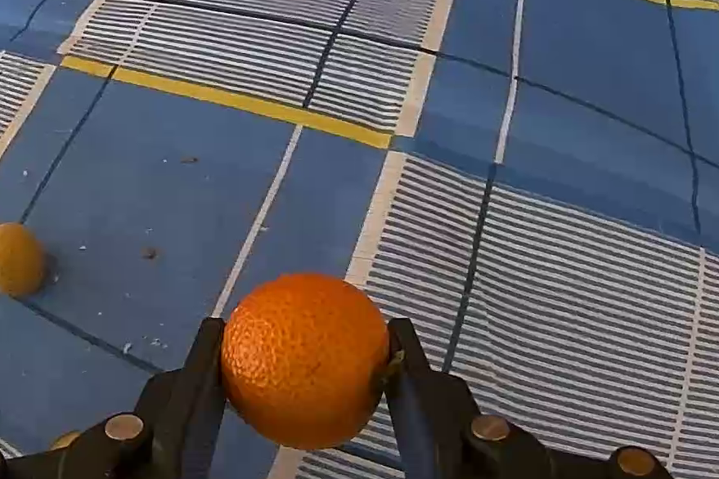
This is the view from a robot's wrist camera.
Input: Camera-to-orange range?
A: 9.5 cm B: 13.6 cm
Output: A: 9.5 cm
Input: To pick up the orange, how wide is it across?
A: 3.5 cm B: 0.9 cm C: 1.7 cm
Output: A: 3.5 cm
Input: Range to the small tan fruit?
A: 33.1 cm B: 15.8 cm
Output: B: 15.8 cm
